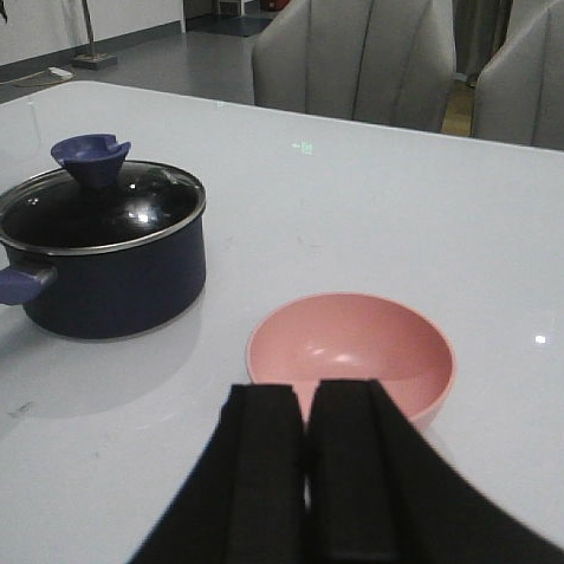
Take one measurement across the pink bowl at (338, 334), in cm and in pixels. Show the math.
Real size ≈ 13.3 cm
Edge pixels: (247, 347), (453, 368)
Apparent size = √((453 − 247)² + (368 − 347)²) = 207 px
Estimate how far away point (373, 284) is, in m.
0.544
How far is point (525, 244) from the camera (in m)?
0.609
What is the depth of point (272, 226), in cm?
63.9
